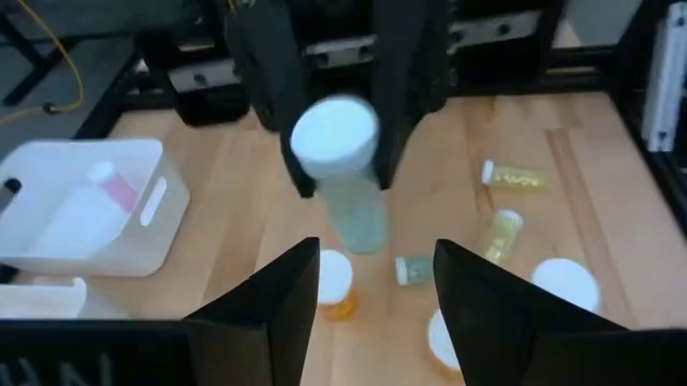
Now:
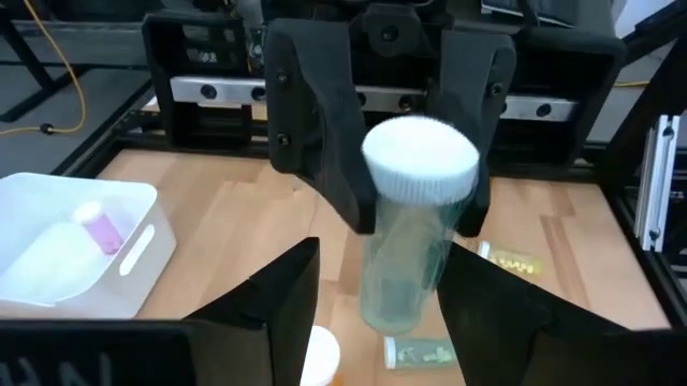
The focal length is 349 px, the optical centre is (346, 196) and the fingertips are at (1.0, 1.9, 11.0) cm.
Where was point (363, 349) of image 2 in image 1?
[376, 270]
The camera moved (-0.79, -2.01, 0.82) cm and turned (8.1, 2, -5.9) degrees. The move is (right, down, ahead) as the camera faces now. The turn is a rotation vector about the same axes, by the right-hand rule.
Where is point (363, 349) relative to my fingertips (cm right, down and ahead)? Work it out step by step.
Same point in image 1: (376, 270)
Lens distortion: small
Corrected for the turn = (376, 270) rotated by (-8.1, -2, 5.9) degrees = (354, 325)
Shift in y = 325 - 349 = -24 px
Pixels from centre = 325 - 196 = 129 px
Depth = (focal length * move down - pixels from centre * move ahead) / shift = (349 * (-2.01) - 129 * 0.82) / (-24) = (-701.49 - 105.78) / (-24) = -807.27 / (-24) = 33.6 cm
Right of the camera = (x - centre x) * depth / focal length = (363 - 346) * 33.6 / 349 = 1.6 cm
Down from the camera = (y - centre y) * depth / focal length = (349 - 196) * 33.6 / 349 = 14.7 cm
Offset = (right, down, depth) - fingertips = (1.6, 14.7, 33.6) - (1.0, 1.9, 11.0) = (0.6, 12.8, 22.6) cm
Between the fingers? no
